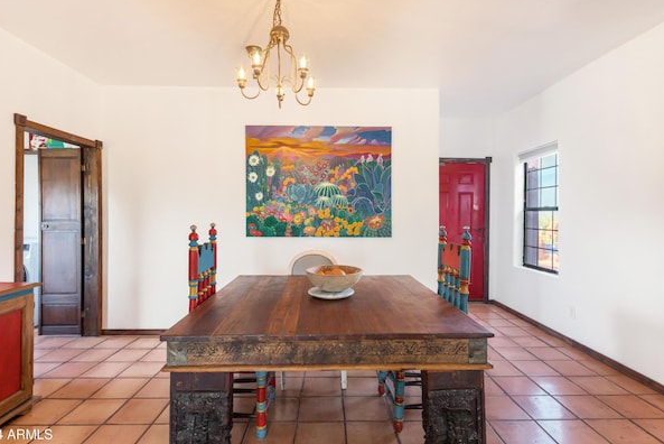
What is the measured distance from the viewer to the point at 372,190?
136 inches

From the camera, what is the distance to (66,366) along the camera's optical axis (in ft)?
8.90

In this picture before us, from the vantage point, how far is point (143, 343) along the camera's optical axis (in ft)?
10.5

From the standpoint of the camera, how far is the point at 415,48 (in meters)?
2.64

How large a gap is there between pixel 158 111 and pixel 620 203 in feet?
14.1

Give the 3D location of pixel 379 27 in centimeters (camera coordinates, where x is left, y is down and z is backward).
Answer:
(-34, -139, -234)

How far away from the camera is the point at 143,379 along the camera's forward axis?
2508mm

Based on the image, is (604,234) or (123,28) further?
(604,234)

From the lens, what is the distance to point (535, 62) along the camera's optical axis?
288 centimetres

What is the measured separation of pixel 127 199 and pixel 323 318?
2.94 m

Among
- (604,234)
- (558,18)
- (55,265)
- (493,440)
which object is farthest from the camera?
(55,265)

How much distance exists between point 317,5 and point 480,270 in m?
3.95

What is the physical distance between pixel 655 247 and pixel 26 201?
5.93 meters

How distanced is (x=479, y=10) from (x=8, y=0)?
3018mm

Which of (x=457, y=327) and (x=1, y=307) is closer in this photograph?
(x=457, y=327)

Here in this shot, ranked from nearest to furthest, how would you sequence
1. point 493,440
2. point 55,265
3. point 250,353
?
point 250,353, point 493,440, point 55,265

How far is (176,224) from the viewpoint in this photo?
3.41 metres

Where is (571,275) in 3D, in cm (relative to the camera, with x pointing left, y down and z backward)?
(-230, 51, -318)

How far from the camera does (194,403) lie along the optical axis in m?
1.26

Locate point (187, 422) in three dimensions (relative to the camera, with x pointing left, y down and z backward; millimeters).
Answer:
(547, 757, -1256)

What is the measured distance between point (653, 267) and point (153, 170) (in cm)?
437

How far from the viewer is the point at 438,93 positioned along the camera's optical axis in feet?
11.5

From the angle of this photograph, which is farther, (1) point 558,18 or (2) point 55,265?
(2) point 55,265
